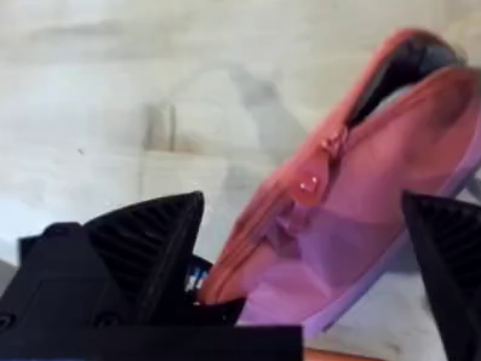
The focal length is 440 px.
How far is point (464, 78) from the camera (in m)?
0.229
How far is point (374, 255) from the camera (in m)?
0.258
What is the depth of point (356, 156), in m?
0.231
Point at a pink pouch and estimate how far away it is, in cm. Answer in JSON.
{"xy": [407, 137], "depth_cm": 22.6}
